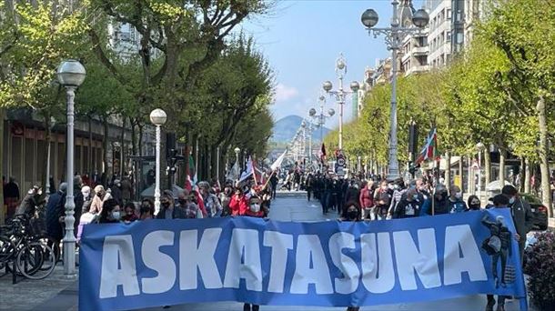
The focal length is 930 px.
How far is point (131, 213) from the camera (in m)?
13.617
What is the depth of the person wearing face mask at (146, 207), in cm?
1335.9
